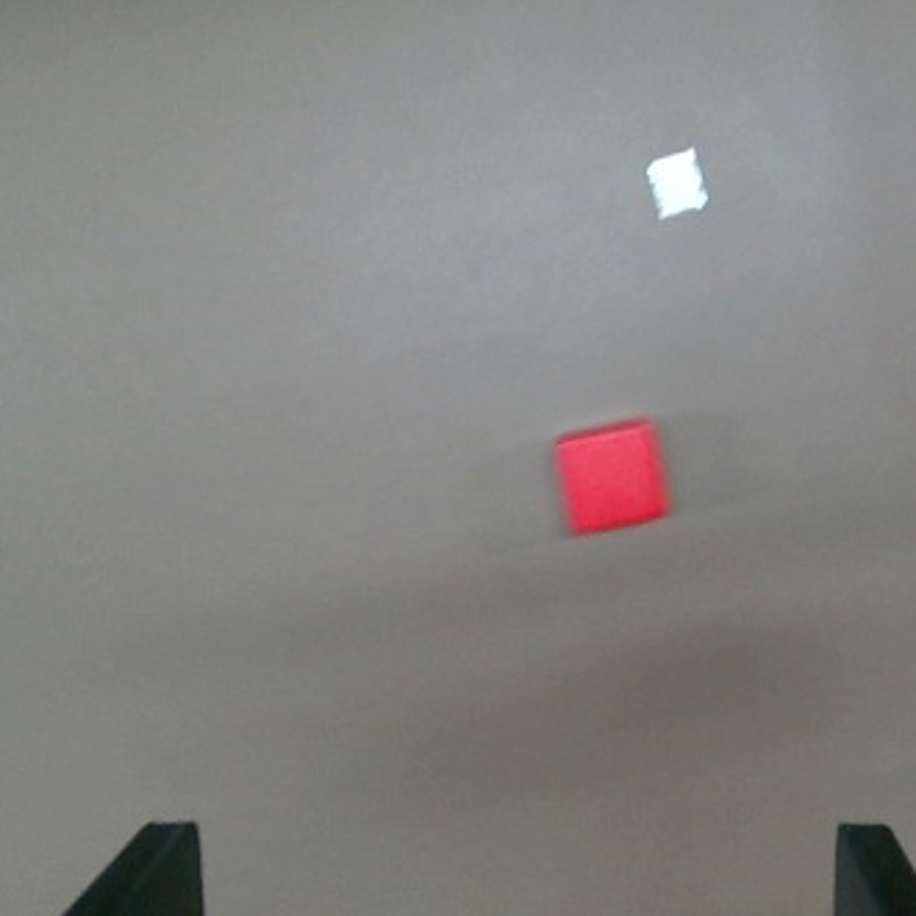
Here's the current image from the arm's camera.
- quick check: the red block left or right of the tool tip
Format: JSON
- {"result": "right"}
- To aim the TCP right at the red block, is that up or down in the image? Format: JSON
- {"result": "up"}
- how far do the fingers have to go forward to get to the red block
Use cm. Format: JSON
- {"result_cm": 38.4}
